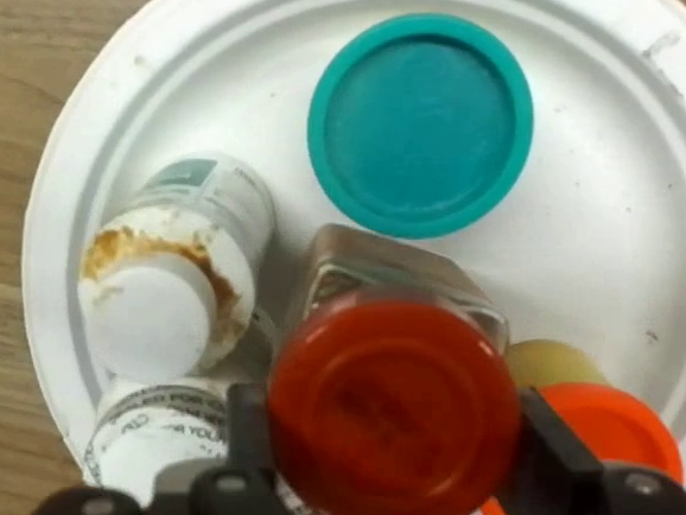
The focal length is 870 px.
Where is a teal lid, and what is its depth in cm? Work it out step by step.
Position in the image: (420, 115)
Opposite edges: (307, 126), (532, 126)
Size in pixels = 532 - 307 = 225 px
Actual size ≈ 5.0 cm
Depth = focal length · actual size / size in pixels = 870 · 5.0 / 225 = 19.3 cm
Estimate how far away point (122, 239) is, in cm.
19.3
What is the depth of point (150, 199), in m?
0.204
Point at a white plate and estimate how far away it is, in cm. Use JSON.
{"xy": [631, 254], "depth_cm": 25.5}
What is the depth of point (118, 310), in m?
0.179
